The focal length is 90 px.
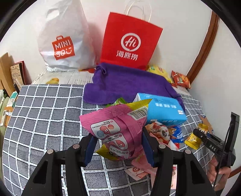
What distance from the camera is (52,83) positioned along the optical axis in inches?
10.43

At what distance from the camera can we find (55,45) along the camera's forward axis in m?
0.240

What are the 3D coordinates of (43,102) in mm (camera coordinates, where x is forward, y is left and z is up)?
(202, 217, 6)

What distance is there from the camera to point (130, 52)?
1.167ft

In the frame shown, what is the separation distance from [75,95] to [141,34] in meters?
0.342

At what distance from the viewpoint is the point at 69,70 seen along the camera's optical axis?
0.345 metres

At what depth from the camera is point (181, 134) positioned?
0.193 meters

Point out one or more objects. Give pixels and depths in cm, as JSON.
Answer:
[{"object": "pink packet", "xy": [119, 129], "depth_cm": 9.7}, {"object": "white plastic bag", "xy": [64, 42], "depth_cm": 23.9}]

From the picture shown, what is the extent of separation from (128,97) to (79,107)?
136 mm

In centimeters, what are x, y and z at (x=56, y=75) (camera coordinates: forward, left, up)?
(30.6, 25.7, 12.2)

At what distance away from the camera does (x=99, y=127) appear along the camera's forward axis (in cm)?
9.3

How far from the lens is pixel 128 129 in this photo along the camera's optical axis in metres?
0.100

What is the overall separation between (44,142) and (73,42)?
0.325 meters

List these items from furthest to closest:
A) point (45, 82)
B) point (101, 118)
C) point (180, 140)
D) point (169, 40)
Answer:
1. point (169, 40)
2. point (45, 82)
3. point (180, 140)
4. point (101, 118)

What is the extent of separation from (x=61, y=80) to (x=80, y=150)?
314 mm

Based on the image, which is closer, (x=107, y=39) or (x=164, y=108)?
(x=164, y=108)

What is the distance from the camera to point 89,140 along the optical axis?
8.4 centimetres

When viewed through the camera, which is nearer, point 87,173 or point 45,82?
point 87,173
